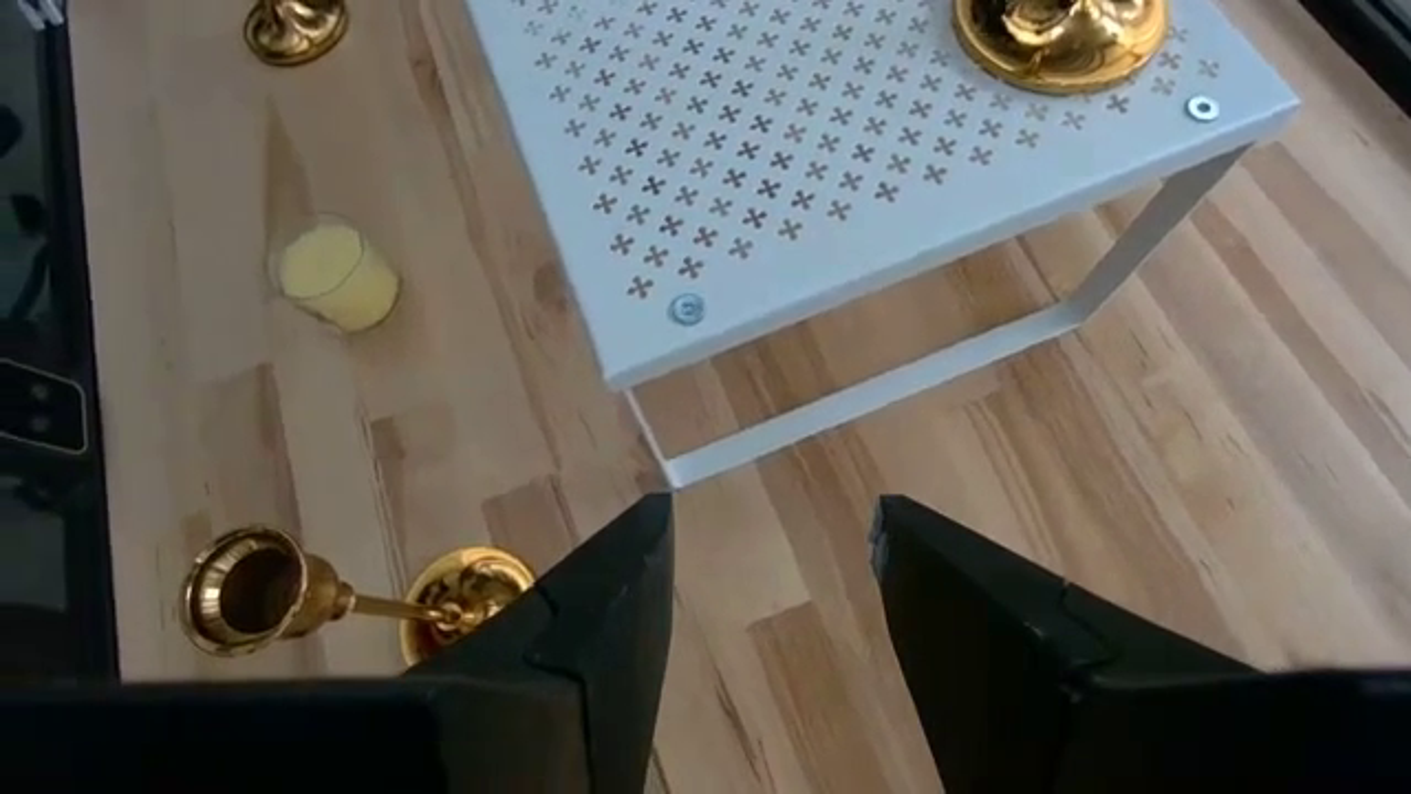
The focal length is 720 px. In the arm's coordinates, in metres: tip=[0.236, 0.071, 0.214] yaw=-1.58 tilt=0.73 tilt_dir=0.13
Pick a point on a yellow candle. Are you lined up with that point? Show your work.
Yellow candle: at (340, 283)
Going straight down, the gripper lands at: (801, 620)
Error right in the picture ≈ -0.219 m
Error up in the picture ≈ 0.158 m
Picture right, in the arm's axes = (cos(yaw), sin(yaw)) = (cos(-1.58), sin(-1.58)) = (-0.009, -1.000)
Picture up, in the arm's axes = (-sin(yaw), cos(yaw)) = (1.000, -0.009)
Move = error right * picture right + error up * picture up = -0.219 * (-0.009, -1.000) + 0.158 * (1.000, -0.009) = (0.160, 0.218) m
Goal = tip + move = (0.236, 0.071) + (0.160, 0.218) = (0.396, 0.289) m
Distance to move = sqrt(0.160^2 + 0.218^2) = 0.270 m
Lined up (within 0.02 m)? 0.270 >= 0.02, so no
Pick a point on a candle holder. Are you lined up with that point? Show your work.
Candle holder: at (267, 592)
Going straight down, the gripper lands at: (801, 620)
Error right in the picture ≈ -0.142 m
Error up in the picture ≈ -0.001 m
Picture right, in the arm's axes = (cos(yaw), sin(yaw)) = (cos(-1.58), sin(-1.58)) = (-0.009, -1.000)
Picture up, in the arm's axes = (-sin(yaw), cos(yaw)) = (1.000, -0.009)
Move = error right * picture right + error up * picture up = -0.142 * (-0.009, -1.000) + (-0.001) * (1.000, -0.009) = (0.000, 0.142) m
Goal = tip + move = (0.236, 0.071) + (0.000, 0.142) = (0.236, 0.213) m
Distance to move = sqrt(0.000^2 + 0.142^2) = 0.142 m
Lined up (within 0.02 m)? 0.142 >= 0.02, so no
